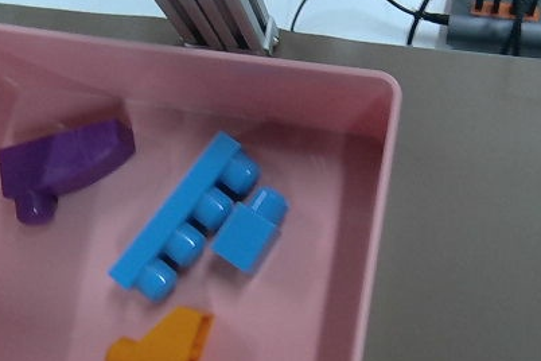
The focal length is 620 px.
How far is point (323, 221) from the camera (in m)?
0.452
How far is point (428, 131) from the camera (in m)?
0.458
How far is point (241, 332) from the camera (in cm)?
44.4
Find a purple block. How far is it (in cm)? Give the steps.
Location: (46, 167)
Opposite edges: (3, 191), (128, 156)
Size in pixels = √((128 − 3)² + (191 − 156)²) = 130 px
Physical size ≈ 9.2 cm
Depth = focal length × physical size ÷ size in pixels = 620 × 9.2 ÷ 130 = 43.9 cm
